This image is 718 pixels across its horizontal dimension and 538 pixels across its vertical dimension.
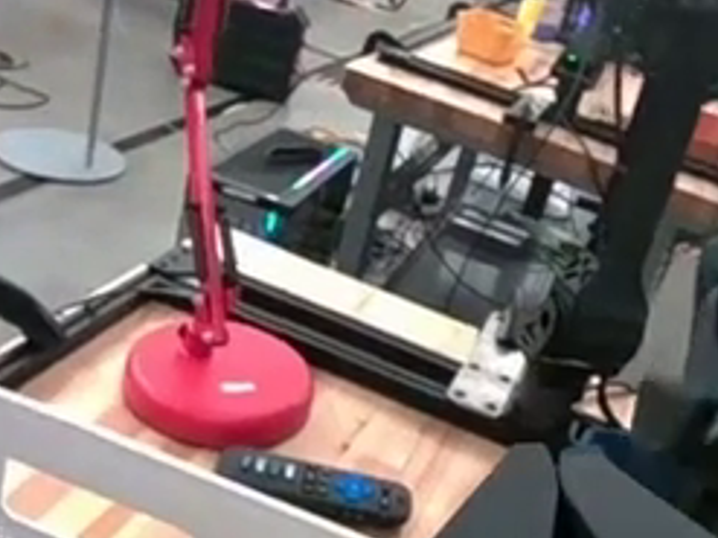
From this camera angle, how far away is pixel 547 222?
2.876 meters

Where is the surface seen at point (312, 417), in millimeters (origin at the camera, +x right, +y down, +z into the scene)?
(-36, 120, 763)

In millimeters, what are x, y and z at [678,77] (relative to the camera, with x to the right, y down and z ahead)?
(230, -138, 664)

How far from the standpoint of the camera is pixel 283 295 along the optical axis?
0.894m

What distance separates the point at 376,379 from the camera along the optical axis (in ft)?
2.663

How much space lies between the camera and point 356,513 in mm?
647

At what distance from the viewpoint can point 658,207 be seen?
27.60 inches

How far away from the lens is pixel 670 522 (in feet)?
0.257

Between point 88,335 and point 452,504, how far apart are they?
32.2cm

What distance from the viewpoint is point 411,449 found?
0.751 m

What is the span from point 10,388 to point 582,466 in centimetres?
67.5

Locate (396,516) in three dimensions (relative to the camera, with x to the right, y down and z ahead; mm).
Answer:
(27, 173, 652)

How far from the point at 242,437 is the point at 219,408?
2.8 cm

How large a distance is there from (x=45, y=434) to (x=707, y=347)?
328mm

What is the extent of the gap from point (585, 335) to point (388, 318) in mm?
225

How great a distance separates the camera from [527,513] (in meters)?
0.082

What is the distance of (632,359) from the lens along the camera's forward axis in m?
0.807
